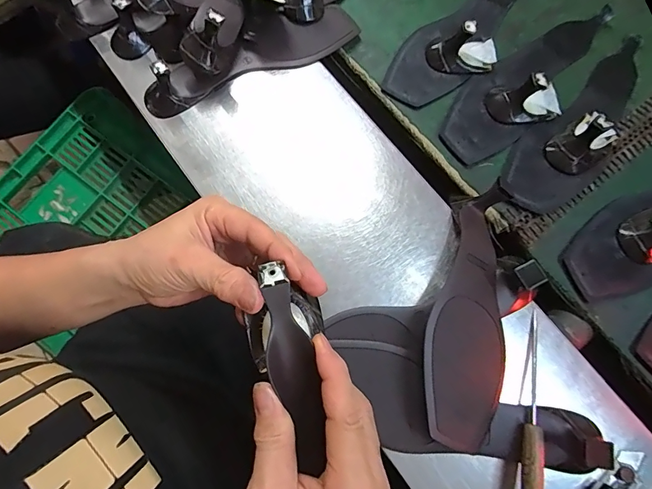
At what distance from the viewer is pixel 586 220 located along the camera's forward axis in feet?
1.439

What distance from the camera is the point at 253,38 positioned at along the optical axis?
444 mm

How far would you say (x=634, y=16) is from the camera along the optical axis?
1.648 ft

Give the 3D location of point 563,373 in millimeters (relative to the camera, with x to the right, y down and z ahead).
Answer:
(217, 118, 385)

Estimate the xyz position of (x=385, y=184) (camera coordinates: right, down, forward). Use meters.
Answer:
(0.061, -0.063, 0.422)

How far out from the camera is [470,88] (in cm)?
47.1

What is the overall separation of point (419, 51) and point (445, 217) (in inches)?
8.39

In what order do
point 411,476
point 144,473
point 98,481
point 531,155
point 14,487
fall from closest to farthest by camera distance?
1. point 14,487
2. point 98,481
3. point 144,473
4. point 411,476
5. point 531,155

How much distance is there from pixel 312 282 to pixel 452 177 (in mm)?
263

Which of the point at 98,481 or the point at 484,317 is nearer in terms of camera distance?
the point at 98,481

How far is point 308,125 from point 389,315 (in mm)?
217

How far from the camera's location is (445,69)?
1.548ft

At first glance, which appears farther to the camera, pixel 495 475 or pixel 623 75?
pixel 623 75

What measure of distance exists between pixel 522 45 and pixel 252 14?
319 mm

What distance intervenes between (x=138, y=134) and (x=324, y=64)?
418 mm

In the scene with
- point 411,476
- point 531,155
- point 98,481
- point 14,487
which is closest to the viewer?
point 14,487

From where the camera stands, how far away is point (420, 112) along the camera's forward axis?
466 mm

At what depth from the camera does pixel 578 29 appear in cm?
49.6

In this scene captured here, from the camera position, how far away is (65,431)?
0.656ft

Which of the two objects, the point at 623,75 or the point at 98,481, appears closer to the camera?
the point at 98,481

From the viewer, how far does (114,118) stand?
703 millimetres

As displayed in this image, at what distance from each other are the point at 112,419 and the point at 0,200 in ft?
2.013

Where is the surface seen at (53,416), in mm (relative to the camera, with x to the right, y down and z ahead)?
(-141, 89, 201)
